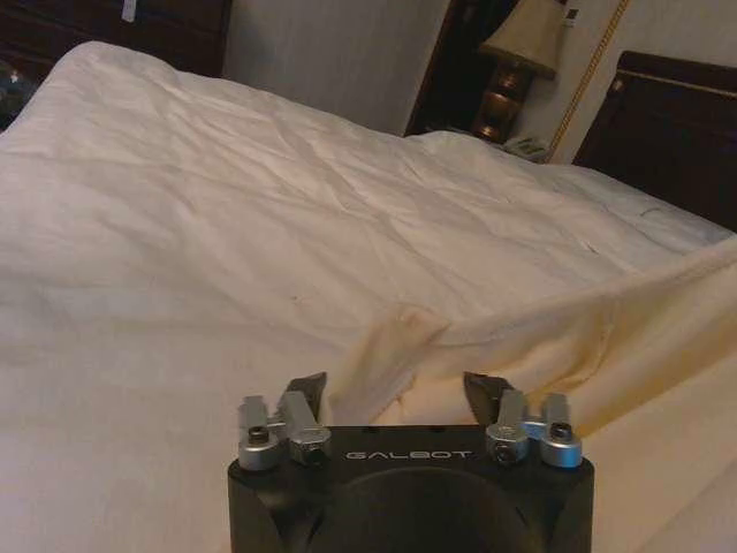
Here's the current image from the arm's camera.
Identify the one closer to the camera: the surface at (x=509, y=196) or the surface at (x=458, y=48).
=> The surface at (x=509, y=196), it seems.
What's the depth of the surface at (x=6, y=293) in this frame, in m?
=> Estimated at 0.31 m.
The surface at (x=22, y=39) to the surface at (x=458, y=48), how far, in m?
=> approx 2.73 m
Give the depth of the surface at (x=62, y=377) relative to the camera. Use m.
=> 0.26 m.
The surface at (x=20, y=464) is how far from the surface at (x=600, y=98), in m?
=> Looks like 2.61 m.
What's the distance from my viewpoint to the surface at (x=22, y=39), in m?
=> It's roughly 2.24 m from the lens.
